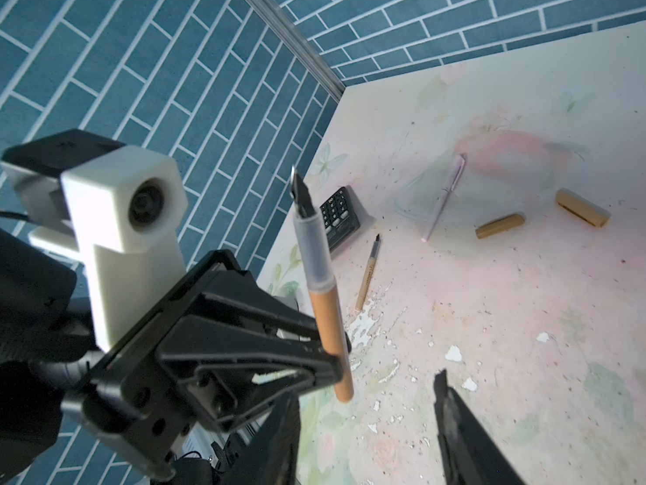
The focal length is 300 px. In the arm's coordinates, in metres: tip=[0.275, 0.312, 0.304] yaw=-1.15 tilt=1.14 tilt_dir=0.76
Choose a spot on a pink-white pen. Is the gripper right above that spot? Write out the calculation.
Pink-white pen: pixel (454, 175)
Going straight down, the gripper lands at: (536, 423)
Error right in the image ≈ -0.021 m
Error up in the image ≈ 0.306 m
Image right, in the arm's axes = (cos(yaw), sin(yaw)) = (cos(-1.15), sin(-1.15)) = (0.408, -0.913)
Image up, in the arm's axes = (-sin(yaw), cos(yaw)) = (0.913, 0.408)
Move = error right · image right + error up · image up = -0.021 · (0.408, -0.913) + 0.306 · (0.913, 0.408) = (0.271, 0.144) m
Goal = tip + move = (0.275, 0.312) + (0.271, 0.144) = (0.546, 0.456) m
Distance to move = √(0.271² + 0.144²) = 0.307 m
Lined up (within 0.02 m)? 0.307 ≥ 0.02, so no
